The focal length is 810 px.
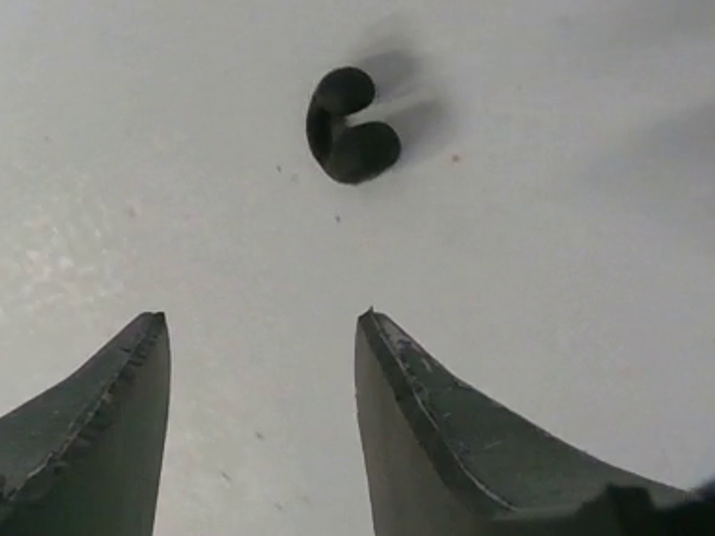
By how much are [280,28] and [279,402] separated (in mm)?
101

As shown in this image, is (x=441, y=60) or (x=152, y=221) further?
(x=152, y=221)

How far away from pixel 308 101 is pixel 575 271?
7.4 cm

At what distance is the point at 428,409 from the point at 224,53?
13.3cm

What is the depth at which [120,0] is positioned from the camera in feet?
0.687

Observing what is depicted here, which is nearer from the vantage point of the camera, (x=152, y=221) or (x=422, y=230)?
(x=422, y=230)

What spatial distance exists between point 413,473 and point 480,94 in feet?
0.369

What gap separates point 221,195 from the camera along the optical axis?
213mm

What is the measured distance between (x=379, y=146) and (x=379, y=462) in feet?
0.301

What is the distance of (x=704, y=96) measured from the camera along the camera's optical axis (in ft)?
0.543

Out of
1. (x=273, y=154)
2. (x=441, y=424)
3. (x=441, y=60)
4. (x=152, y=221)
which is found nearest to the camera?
(x=441, y=424)

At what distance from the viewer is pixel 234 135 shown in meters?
0.207

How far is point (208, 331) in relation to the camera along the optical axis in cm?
22.7

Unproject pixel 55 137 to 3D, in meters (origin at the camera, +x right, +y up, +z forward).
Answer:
(-0.090, 0.039, 0.230)

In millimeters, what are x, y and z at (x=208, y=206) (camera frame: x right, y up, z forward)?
(-41, 17, 216)

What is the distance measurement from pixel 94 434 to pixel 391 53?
4.97 inches

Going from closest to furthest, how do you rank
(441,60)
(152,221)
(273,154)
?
1. (441,60)
2. (273,154)
3. (152,221)

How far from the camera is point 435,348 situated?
20.2cm

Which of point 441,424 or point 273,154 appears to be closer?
point 441,424

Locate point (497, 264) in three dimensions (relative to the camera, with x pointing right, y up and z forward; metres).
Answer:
(0.032, 0.001, 0.190)

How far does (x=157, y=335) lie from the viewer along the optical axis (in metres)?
0.127

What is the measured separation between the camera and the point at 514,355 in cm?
19.5

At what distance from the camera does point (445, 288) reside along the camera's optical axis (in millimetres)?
197
